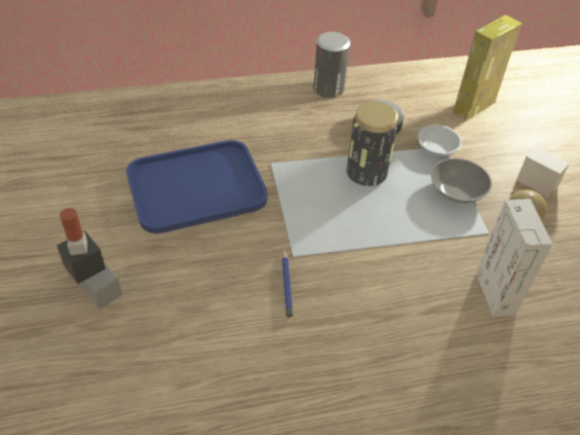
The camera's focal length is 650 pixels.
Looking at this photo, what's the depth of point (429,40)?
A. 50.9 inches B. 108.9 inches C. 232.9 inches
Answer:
B.
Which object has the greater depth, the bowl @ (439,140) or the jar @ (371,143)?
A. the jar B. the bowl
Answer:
B.
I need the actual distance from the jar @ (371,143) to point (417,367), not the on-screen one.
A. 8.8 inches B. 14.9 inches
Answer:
B.
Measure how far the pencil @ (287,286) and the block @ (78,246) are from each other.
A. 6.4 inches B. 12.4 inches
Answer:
B.
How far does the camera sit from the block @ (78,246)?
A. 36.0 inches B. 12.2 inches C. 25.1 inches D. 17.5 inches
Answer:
A.
